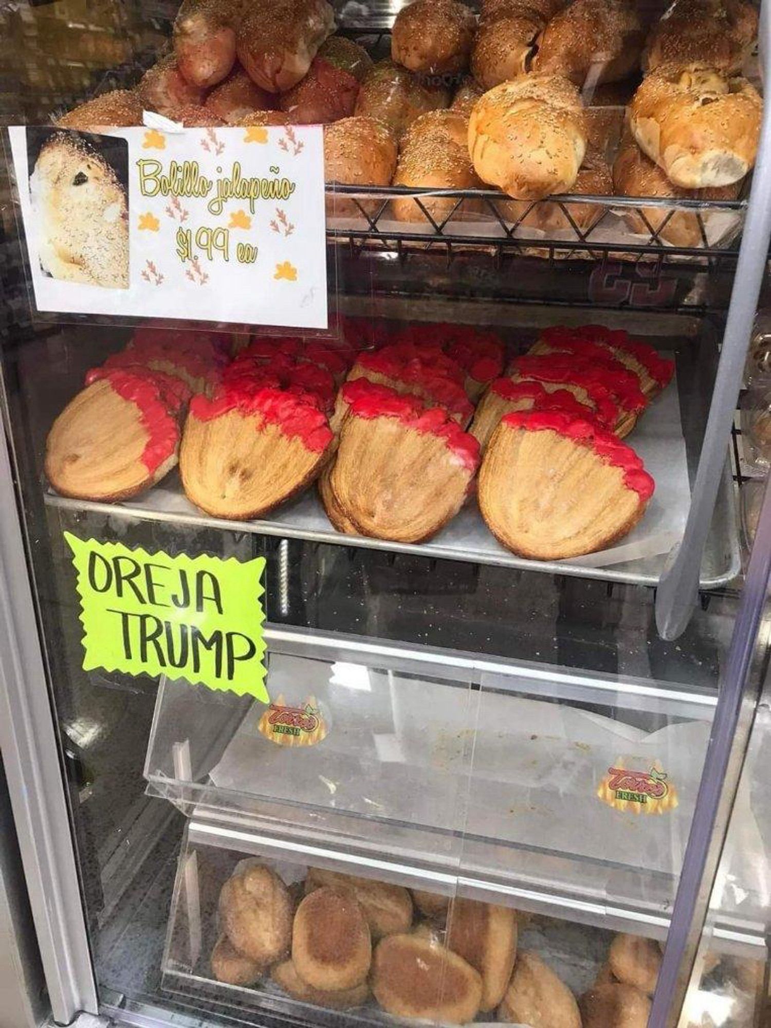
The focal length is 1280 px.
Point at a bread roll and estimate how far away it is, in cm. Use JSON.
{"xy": [697, 124], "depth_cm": 81.3}
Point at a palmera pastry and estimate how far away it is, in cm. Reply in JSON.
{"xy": [560, 486], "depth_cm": 93.7}
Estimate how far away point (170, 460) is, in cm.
100.9
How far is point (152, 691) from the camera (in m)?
1.242
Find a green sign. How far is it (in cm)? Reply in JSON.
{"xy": [171, 616], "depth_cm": 103.0}
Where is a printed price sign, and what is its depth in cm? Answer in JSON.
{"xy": [178, 221], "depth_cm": 88.5}
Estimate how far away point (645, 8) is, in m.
0.892
